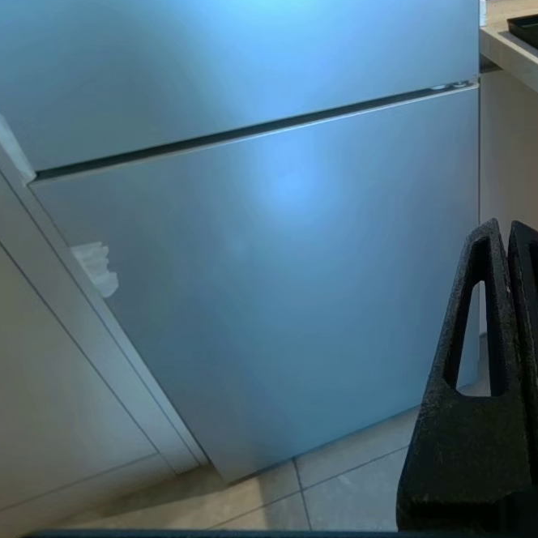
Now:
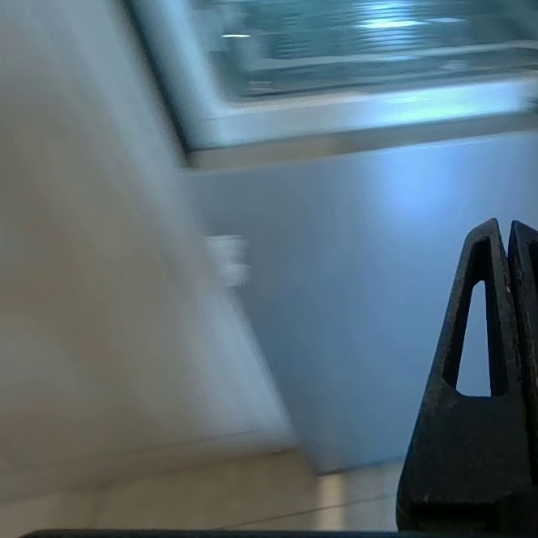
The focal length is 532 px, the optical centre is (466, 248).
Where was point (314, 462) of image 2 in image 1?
[226, 472]
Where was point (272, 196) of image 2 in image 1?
[136, 197]
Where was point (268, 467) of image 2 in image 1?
[177, 487]
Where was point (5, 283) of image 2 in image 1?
out of view
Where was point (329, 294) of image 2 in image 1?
[214, 292]
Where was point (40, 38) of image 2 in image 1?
out of view
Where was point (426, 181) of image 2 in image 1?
[296, 165]
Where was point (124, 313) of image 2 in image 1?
out of view
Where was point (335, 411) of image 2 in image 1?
[240, 413]
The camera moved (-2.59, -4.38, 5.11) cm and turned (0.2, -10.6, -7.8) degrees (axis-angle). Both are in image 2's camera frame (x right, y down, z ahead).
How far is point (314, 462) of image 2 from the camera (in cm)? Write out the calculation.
Same point in image 1: (226, 472)
Lens distortion: small
Corrected for the turn = (226, 472) rotated by (-0.2, 10.6, 7.8) degrees = (310, 433)
Parallax in y = 433 - 462 = -29 px
Pixels from centre = 433 - 248 = 185 px
Depth = (focal length · move down - pixels from centre · move ahead) / parallax = (532 · (-4.38) - 185 · 5.11) / (-29) = (-2330.16 - 945.35) / (-29) = -3275.51 / (-29) = 112.9 cm
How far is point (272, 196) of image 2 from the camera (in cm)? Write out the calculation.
Same point in image 1: (136, 197)
Lens distortion: small
Corrected for the turn = (136, 197) rotated by (-0.2, 10.6, 7.8) degrees = (268, 169)
Parallax in y = 169 - 196 = -27 px
Pixels from centre = 169 - 248 = -79 px
Depth = (focal length · move down - pixels from centre · move ahead) / parallax = (532 · (-4.38) - (-79) · 5.11) / (-27) = (-2330.16 - (-403.69)) / (-27) = -1926.47 / (-27) = 71.4 cm
